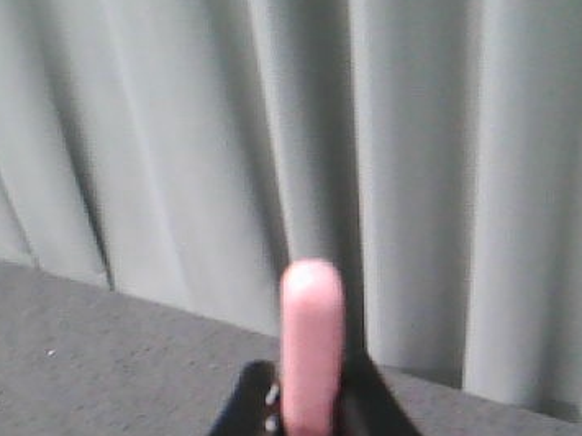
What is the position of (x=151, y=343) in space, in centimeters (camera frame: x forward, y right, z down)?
(73.8, -12.6, 11.4)

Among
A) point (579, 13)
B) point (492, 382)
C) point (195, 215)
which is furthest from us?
point (195, 215)

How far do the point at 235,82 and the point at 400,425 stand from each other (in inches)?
22.35

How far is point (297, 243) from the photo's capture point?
2.215ft

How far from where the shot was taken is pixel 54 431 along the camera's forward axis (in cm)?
65.0

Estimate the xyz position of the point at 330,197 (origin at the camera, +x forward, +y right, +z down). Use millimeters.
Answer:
(659, 32, -17)

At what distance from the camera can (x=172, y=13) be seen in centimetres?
60.2

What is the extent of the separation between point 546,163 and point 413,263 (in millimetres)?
144

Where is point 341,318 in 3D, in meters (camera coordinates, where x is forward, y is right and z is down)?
(0.097, 0.006, 0.012)

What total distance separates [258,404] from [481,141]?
0.479 metres

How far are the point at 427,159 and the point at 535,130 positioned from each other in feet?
0.304

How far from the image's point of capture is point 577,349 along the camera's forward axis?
2.067 feet

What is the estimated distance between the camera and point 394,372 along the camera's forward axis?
2.240 ft

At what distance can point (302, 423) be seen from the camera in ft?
0.312

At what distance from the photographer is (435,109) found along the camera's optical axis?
0.582 meters

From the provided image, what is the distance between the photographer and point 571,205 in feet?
1.881

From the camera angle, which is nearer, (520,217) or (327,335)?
(327,335)

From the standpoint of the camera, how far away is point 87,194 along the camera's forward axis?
78.9 centimetres

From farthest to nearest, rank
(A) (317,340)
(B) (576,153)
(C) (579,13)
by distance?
(B) (576,153), (C) (579,13), (A) (317,340)

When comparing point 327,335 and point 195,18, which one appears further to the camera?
point 195,18

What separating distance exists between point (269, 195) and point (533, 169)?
0.235 m

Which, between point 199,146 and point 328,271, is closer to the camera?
point 328,271

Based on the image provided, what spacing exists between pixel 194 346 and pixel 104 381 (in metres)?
0.083
